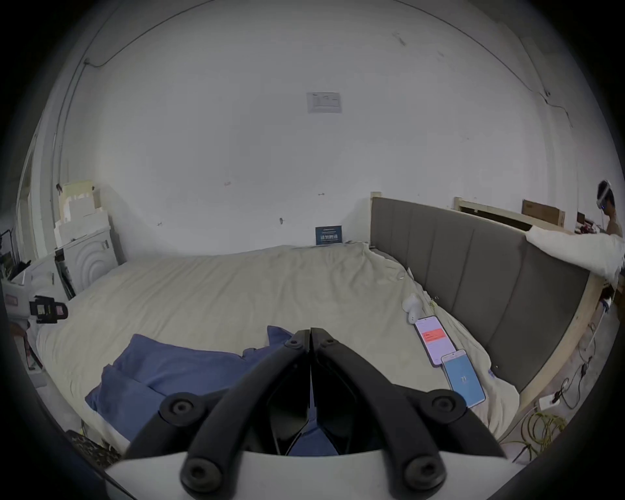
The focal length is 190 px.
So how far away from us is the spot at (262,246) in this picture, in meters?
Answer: Approximately 1.270 m.
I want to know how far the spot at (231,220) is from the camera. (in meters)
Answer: Maybe 1.182 m.
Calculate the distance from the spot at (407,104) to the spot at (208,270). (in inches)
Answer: About 71.9 in.
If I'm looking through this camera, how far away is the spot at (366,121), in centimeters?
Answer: Maybe 105.2 cm.
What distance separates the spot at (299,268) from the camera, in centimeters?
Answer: The depth is 95.7 cm.
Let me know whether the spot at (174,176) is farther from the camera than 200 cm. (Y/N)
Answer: N
